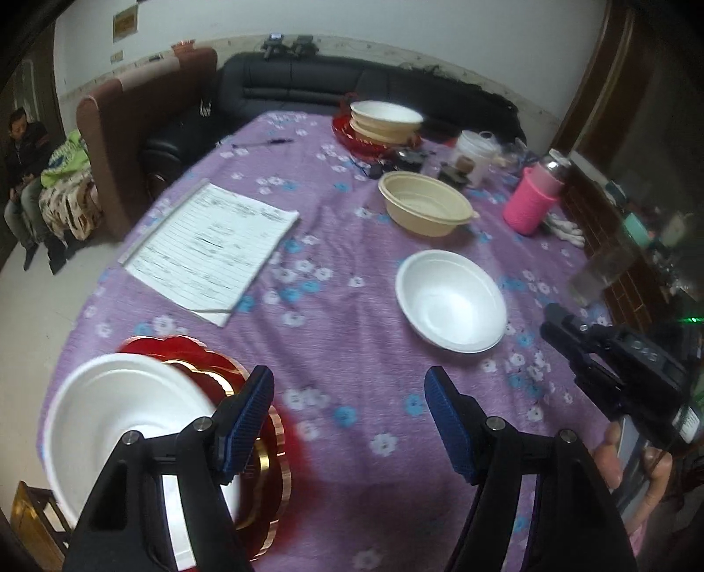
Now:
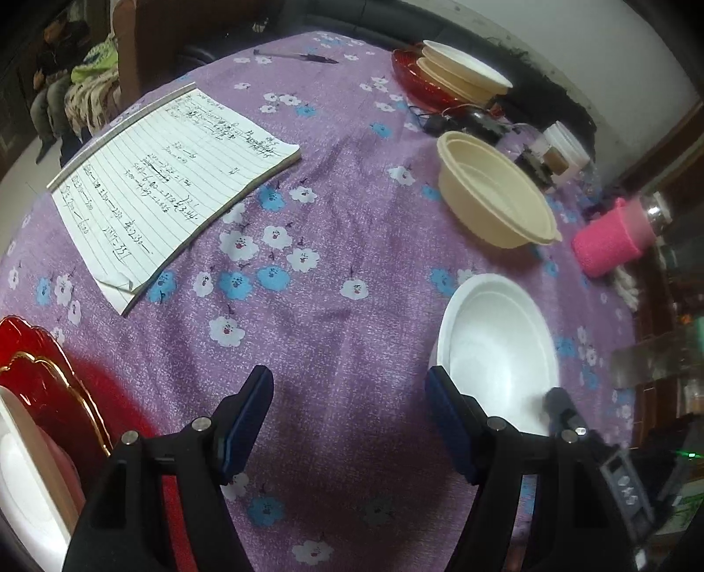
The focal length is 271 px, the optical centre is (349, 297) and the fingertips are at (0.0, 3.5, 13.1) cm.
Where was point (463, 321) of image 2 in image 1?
[415, 282]
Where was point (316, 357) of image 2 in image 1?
[347, 319]
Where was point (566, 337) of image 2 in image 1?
[511, 278]
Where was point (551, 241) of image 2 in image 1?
[468, 219]
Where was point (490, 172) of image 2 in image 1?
[420, 191]
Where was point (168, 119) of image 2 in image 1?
[200, 208]
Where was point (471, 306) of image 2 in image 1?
[418, 272]
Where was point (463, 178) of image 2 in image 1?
[398, 203]
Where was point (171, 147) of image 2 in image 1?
[213, 226]
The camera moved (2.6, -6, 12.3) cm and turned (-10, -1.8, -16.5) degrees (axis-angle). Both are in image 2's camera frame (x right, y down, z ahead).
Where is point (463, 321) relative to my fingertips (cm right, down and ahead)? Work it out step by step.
Match in image 1: (415, 282)
Lens distortion: small
Without the rotation = (415, 282) rotated by (10, 1.8, 16.5) degrees = (434, 255)
Disparity in y = 255 - 321 = -66 px
Pixels from centre = 255 - 297 = -42 px
Depth = (focal length * move down - pixels from centre * move ahead) / disparity = (271 * (-6) - (-42) * 12.3) / (-66) = (-1626 - (-516.6)) / (-66) = -1109.4 / (-66) = 16.8 cm
Right of the camera ≈ 7.5 cm
Down from the camera ≈ 1.6 cm
Offset = (right, down, depth) - fingertips = (7.5, 1.6, 16.8) - (0.0, 3.5, 13.1) = (7.5, -1.9, 3.7) cm
Between the fingers? no
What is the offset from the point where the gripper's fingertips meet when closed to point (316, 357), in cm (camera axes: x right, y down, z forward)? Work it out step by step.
Match in image 1: (347, 319)
Lens distortion: small
Without the rotation = (347, 319) rotated by (10, 1.8, 16.5) degrees = (356, 272)
Disparity in y = 272 - 357 = -85 px
Pixels from centre = 272 - 297 = -25 px
Depth = (focal length * move down - pixels from centre * move ahead) / disparity = (271 * (-6) - (-25) * 12.3) / (-85) = (-1626 - (-307.5)) / (-85) = -1318.5 / (-85) = 15.5 cm
Right of the camera = (x - centre x) * depth / focal length = (316 - 349) * 15.5 / 271 = -1.9 cm
Down from the camera = (y - centre y) * depth / focal length = (357 - 297) * 15.5 / 271 = 3.4 cm
Offset = (right, down, depth) - fingertips = (-1.9, 3.4, 15.5) - (0.0, 3.5, 13.1) = (-1.9, -0.1, 2.4) cm
Between the fingers? no
